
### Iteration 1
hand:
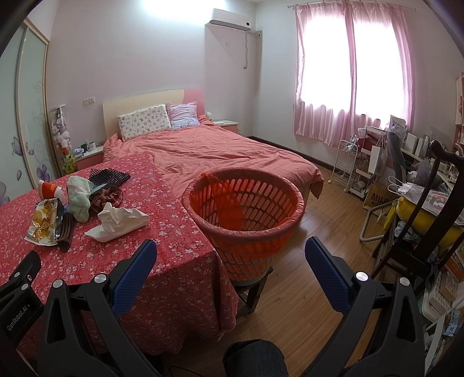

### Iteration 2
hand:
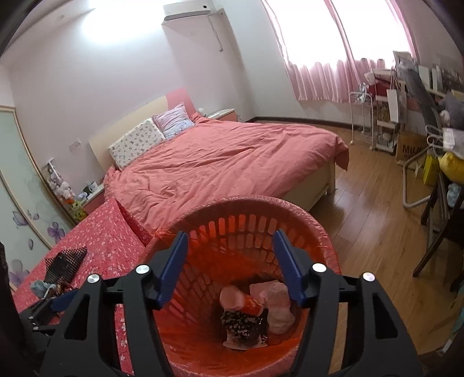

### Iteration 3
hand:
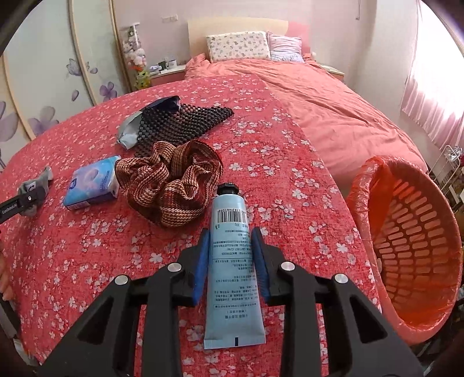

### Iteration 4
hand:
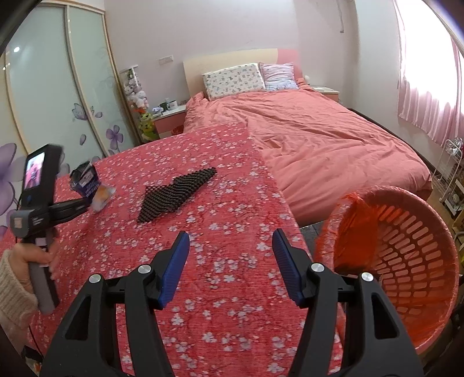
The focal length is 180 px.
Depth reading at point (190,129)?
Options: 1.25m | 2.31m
1.25m
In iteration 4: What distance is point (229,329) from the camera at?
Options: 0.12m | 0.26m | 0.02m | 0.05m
0.12m
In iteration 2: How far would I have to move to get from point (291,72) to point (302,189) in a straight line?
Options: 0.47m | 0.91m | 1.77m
1.77m
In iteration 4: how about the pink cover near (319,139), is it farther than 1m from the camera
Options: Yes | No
No
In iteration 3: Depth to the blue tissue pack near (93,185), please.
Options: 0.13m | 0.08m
0.13m
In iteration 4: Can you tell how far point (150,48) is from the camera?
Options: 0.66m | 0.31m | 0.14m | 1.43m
1.43m
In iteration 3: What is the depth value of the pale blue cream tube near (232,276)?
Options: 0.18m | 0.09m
0.09m
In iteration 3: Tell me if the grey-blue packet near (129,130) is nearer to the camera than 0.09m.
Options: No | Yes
No
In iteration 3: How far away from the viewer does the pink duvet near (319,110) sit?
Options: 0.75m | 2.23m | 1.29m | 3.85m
0.75m
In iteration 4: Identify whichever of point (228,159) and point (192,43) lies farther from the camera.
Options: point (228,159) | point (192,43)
point (192,43)
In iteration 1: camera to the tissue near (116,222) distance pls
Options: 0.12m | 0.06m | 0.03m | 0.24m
0.24m
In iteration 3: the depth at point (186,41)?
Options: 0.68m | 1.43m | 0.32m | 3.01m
1.43m
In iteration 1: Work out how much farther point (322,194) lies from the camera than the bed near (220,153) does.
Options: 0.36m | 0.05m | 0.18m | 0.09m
0.36m
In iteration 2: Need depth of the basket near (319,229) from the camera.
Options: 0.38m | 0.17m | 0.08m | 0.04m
0.17m
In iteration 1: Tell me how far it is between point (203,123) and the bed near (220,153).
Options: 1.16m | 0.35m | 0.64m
1.16m
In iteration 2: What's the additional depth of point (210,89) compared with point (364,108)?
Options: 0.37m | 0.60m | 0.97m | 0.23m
0.97m
